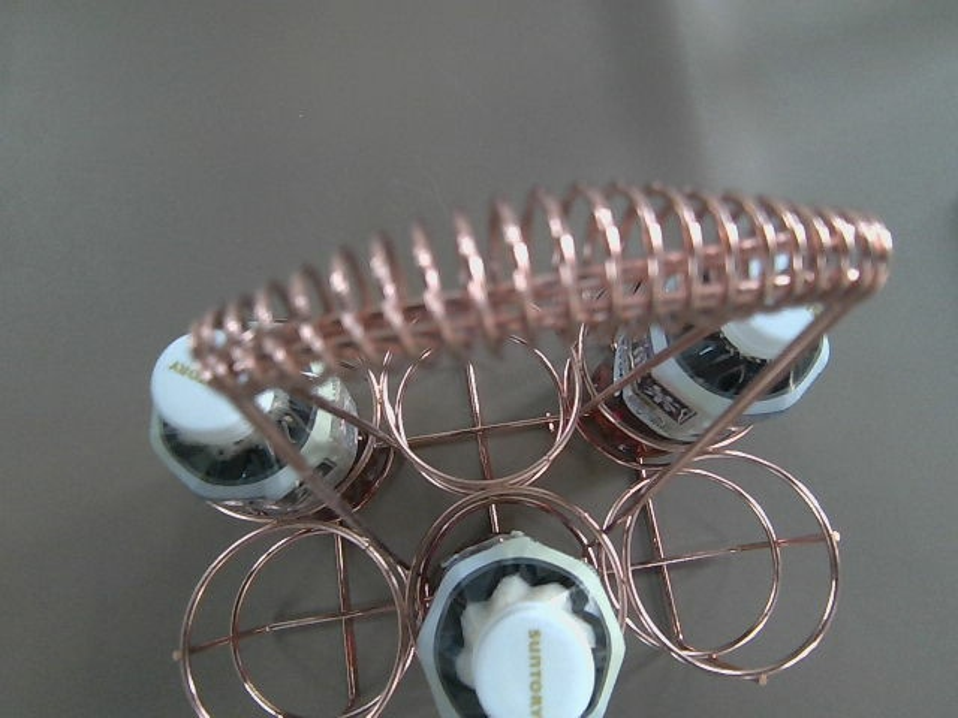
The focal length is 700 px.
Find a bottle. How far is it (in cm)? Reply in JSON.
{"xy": [520, 636], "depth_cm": 18.7}
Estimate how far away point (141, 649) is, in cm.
37.1
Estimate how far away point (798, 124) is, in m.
0.469
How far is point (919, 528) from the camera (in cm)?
39.4
